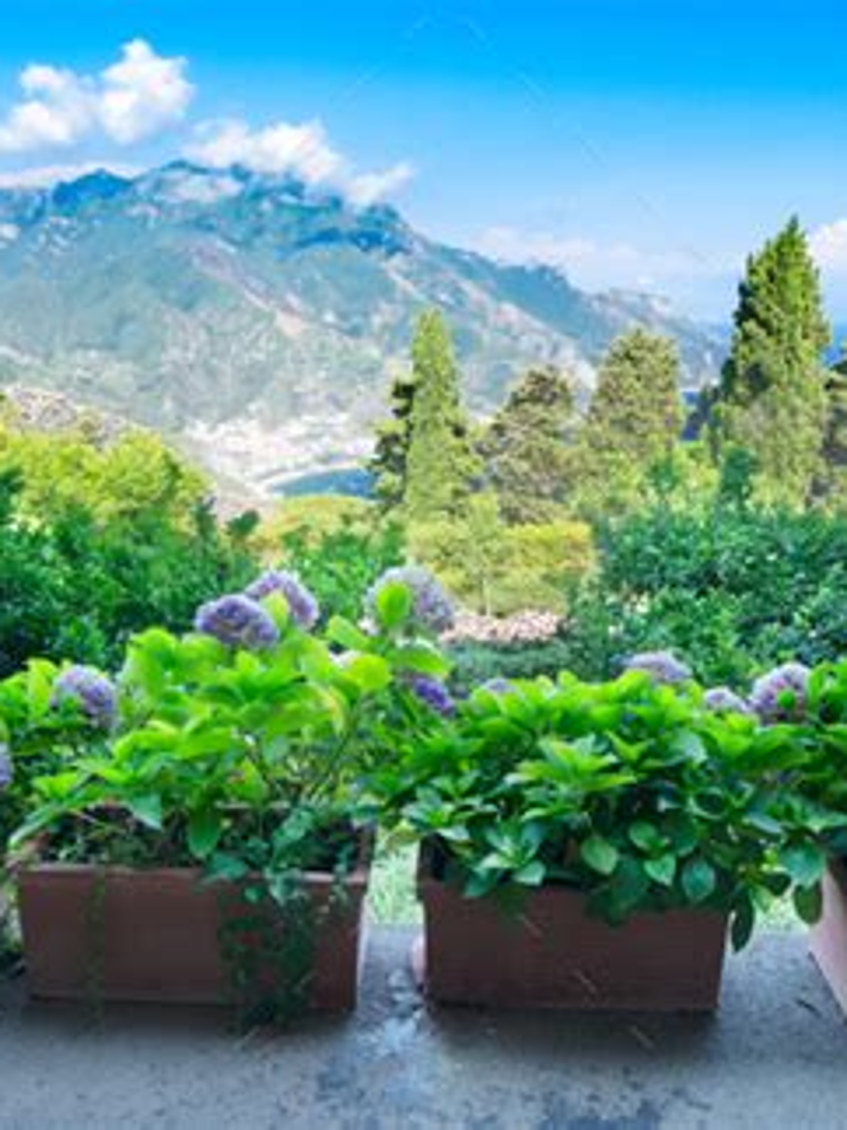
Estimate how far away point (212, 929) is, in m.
1.20
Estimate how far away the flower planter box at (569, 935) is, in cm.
119.9
